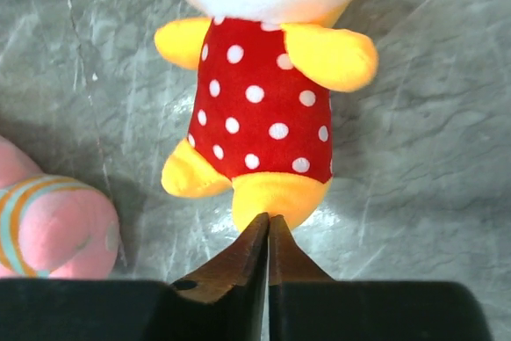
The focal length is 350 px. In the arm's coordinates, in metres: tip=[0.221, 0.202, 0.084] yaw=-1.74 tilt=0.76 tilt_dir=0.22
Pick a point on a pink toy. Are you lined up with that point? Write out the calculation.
Pink toy: at (55, 224)
Where the gripper would land if lowered vertically: (315, 189)
Error right in the image ~ -0.135 m
Error up in the image ~ -0.016 m
Image right, in the arm's axes = (cos(yaw), sin(yaw)) = (cos(-1.74), sin(-1.74)) = (-0.168, -0.986)
Image up, in the arm's axes = (-sin(yaw), cos(yaw)) = (0.986, -0.168)
Move = error right * image right + error up * image up = -0.135 * (-0.168, -0.986) + (-0.016) * (0.986, -0.168) = (0.007, 0.136) m
Goal = tip + move = (0.221, 0.202) + (0.007, 0.136) = (0.228, 0.338) m
Length of the move = sqrt(0.007**2 + 0.136**2) = 0.136 m
Lined up (within 0.02 m)? 0.136 >= 0.02, so no
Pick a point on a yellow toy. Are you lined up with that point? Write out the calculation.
Yellow toy: at (266, 53)
Where the gripper would land if lowered vertically: (315, 189)
Error right in the image ~ -0.005 m
Error up in the image ~ 0.072 m
Image right, in the arm's axes = (cos(yaw), sin(yaw)) = (cos(-1.74), sin(-1.74)) = (-0.168, -0.986)
Image up, in the arm's axes = (-sin(yaw), cos(yaw)) = (0.986, -0.168)
Move = error right * image right + error up * image up = -0.005 * (-0.168, -0.986) + 0.072 * (0.986, -0.168) = (0.072, -0.007) m
Goal = tip + move = (0.221, 0.202) + (0.072, -0.007) = (0.293, 0.195) m
Length of the move = sqrt(0.072**2 + (-0.007)**2) = 0.072 m
Lined up (within 0.02 m)? 0.072 >= 0.02, so no
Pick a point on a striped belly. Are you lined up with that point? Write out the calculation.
Striped belly: at (12, 200)
Where the gripper would land if lowered vertically: (315, 189)
Error right in the image ~ -0.179 m
Error up in the image ~ -0.006 m
Image right, in the arm's axes = (cos(yaw), sin(yaw)) = (cos(-1.74), sin(-1.74)) = (-0.168, -0.986)
Image up, in the arm's axes = (-sin(yaw), cos(yaw)) = (0.986, -0.168)
Move = error right * image right + error up * image up = -0.179 * (-0.168, -0.986) + (-0.006) * (0.986, -0.168) = (0.024, 0.178) m
Goal = tip + move = (0.221, 0.202) + (0.024, 0.178) = (0.245, 0.380) m
Length of the move = sqrt(0.024**2 + 0.178**2) = 0.180 m
Lined up (within 0.02 m)? 0.180 >= 0.02, so no
